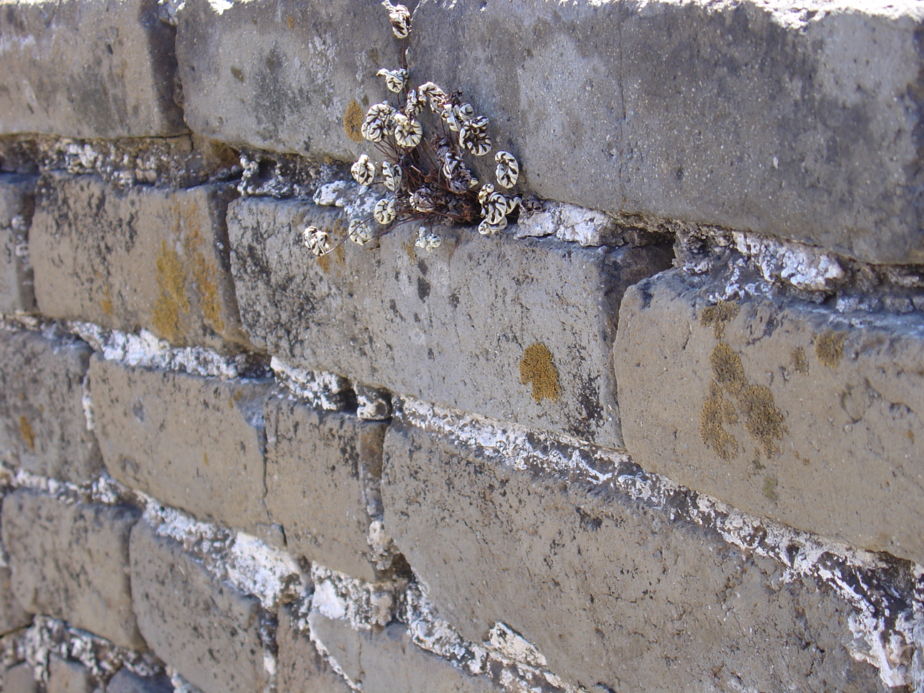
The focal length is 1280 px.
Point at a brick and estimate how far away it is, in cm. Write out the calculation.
Position in the image: (443, 313)
Edge pixels: (232, 269), (609, 350)
Span in the image = √((609 - 232)² + (350 - 269)²) = 386 px
Physical span ≈ 30.0 cm
Distance from the camera = focal length · physical span / span in the image = 1280 · 30.0 / 386 = 99.5 cm
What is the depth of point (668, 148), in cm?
81.7
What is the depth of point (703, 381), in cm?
83.8
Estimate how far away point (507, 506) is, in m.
1.000
